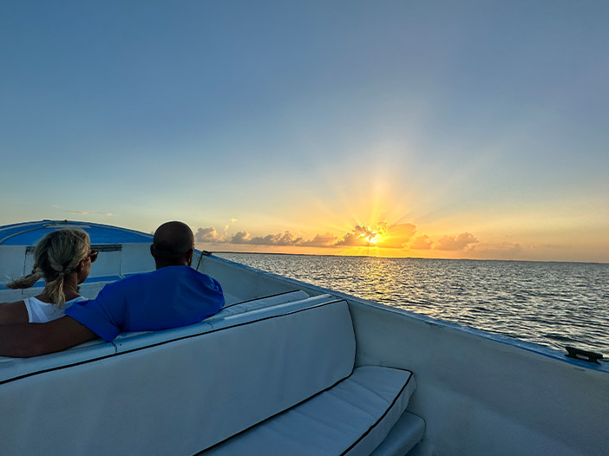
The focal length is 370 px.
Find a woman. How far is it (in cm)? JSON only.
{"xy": [57, 275], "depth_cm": 127.8}
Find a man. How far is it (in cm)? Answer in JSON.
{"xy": [111, 307], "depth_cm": 117.0}
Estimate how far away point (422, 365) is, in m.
1.73
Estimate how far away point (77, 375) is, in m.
0.94
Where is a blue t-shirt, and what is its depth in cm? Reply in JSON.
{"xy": [150, 302], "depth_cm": 122.1}
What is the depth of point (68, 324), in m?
1.06
